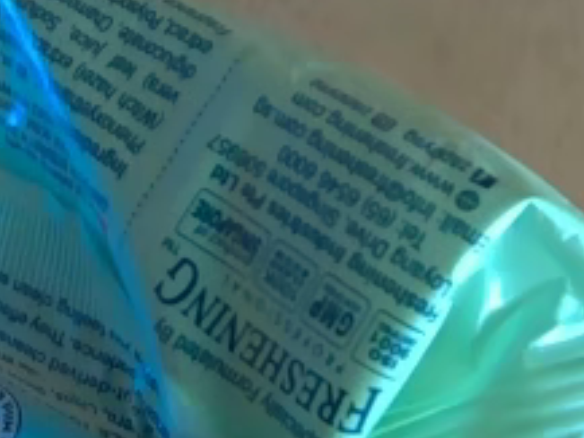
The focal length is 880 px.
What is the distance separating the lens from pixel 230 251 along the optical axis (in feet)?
0.269

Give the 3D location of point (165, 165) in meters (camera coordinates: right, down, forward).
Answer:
(-0.013, -0.005, 0.085)

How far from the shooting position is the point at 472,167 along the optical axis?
81 millimetres

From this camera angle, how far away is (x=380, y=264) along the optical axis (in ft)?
0.257

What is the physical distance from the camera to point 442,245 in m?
0.078

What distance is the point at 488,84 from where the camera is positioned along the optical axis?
0.220 meters

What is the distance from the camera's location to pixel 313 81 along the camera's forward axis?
0.083 m

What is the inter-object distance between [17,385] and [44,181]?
0.027m

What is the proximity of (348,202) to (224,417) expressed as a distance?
2.3 centimetres

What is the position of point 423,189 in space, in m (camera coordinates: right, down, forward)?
(0.012, -0.003, 0.080)

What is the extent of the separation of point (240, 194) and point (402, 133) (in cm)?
1.6

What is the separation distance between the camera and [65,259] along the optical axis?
0.099m

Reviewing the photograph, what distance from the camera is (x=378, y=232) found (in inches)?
3.10

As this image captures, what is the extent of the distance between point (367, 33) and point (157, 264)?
14.9 centimetres

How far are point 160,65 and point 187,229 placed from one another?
1.7cm

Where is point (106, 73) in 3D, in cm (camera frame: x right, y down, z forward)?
(-1.9, -1.5, 8.8)

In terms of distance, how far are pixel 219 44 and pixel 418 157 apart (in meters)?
0.023

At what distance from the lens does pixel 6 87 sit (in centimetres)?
9.4
